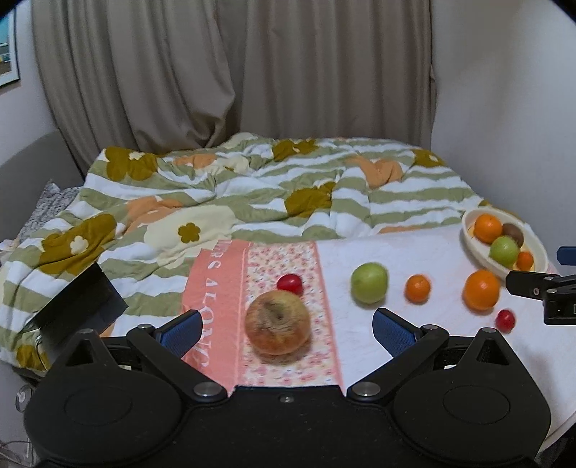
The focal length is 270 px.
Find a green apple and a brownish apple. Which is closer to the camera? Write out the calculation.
Green apple: pixel (369, 283), depth: about 31.8 cm
Brownish apple: pixel (278, 323), depth: about 26.7 cm
Comparison: 26.7 < 31.8
Closer: brownish apple
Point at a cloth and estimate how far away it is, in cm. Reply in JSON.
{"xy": [360, 341], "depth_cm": 30.2}
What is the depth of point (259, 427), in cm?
4.9
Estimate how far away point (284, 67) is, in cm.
116.0
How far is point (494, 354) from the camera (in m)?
0.07
